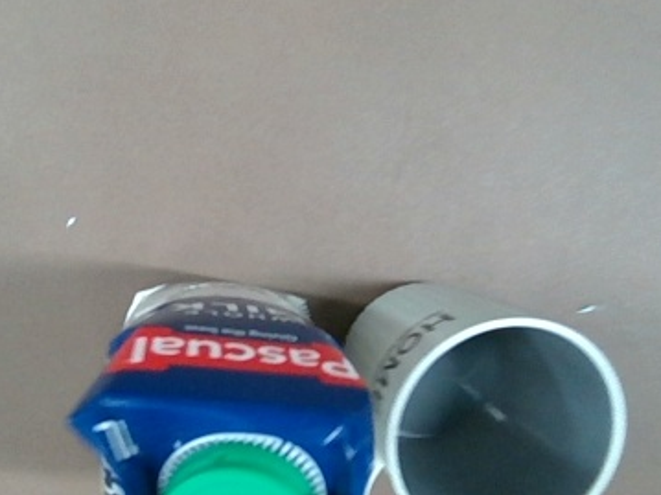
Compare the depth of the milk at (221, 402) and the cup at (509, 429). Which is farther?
cup
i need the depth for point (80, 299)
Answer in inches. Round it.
12
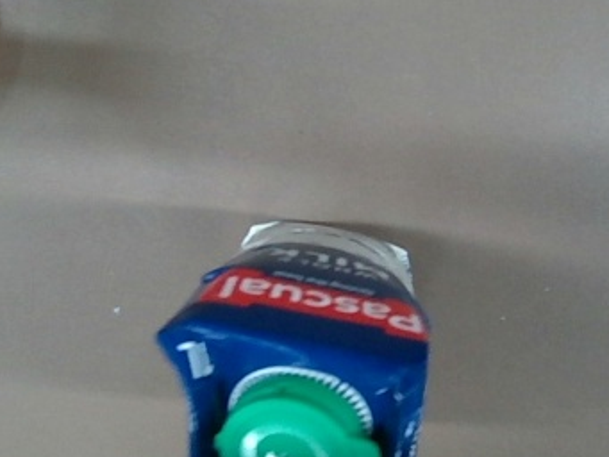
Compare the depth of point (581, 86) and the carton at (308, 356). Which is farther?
point (581, 86)
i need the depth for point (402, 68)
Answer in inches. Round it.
13
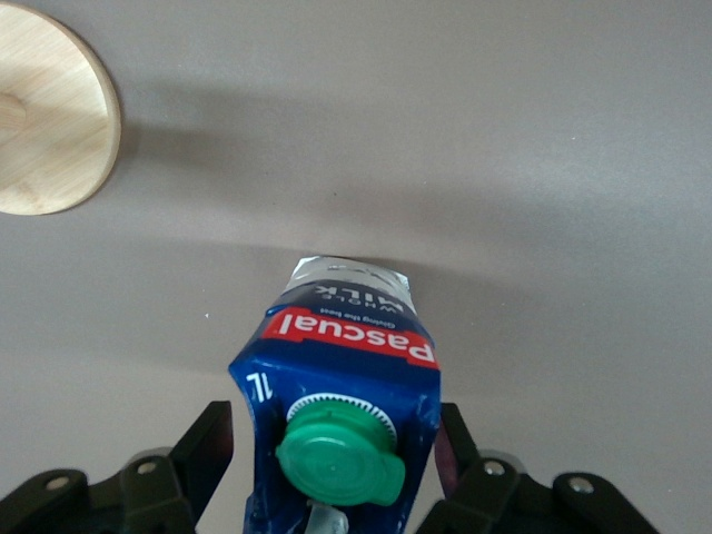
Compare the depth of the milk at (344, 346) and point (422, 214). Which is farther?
point (422, 214)
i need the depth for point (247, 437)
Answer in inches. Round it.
13
